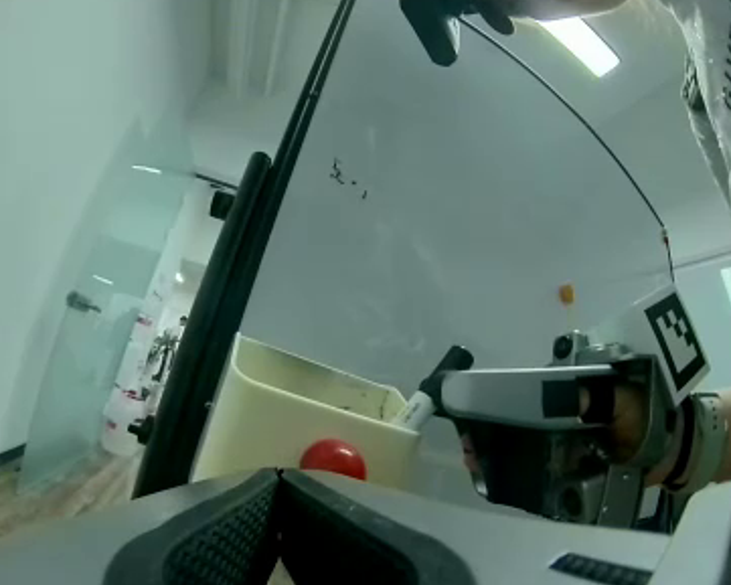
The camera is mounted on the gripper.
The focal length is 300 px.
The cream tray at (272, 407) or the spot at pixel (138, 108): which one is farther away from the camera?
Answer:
The spot at pixel (138, 108) is the more distant one.
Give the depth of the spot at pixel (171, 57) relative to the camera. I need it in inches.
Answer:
66.3 in.
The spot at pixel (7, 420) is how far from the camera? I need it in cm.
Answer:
I'd say 73.5 cm.
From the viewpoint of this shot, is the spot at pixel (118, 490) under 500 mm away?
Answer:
Nope
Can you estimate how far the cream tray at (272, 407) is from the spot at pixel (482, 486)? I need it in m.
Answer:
~0.152 m
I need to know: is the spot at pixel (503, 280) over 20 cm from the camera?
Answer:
Yep
